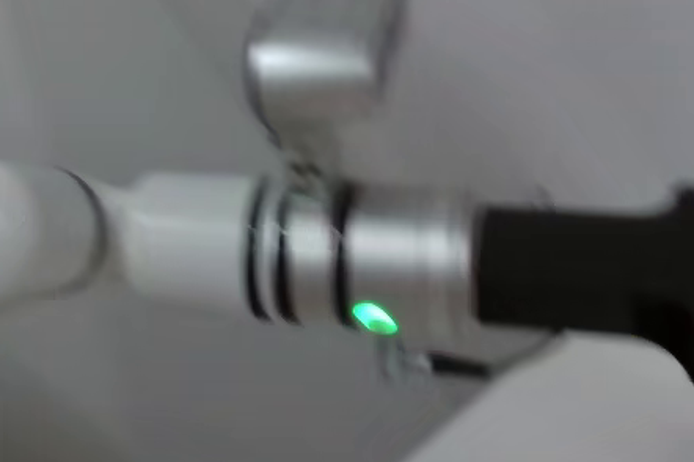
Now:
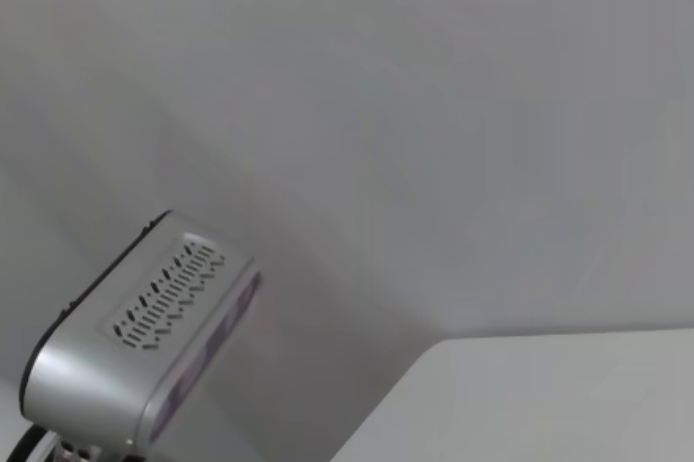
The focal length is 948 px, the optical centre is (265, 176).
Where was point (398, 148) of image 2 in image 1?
[653, 69]
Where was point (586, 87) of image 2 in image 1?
out of view
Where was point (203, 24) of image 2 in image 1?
out of view
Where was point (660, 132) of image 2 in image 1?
out of view
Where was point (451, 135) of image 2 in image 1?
out of view
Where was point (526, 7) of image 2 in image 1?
out of view
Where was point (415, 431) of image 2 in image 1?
[617, 369]
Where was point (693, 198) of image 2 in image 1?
out of view
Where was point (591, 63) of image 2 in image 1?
out of view
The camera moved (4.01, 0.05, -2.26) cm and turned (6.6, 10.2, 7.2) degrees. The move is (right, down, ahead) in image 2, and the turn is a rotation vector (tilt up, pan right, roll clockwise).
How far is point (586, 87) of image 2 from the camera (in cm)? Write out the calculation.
Same point in image 1: out of view, so can't triangulate
Depth ≈ 56.8 cm
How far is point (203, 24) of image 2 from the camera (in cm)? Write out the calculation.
Same point in image 1: out of view, so can't triangulate
Depth ≈ 82.1 cm
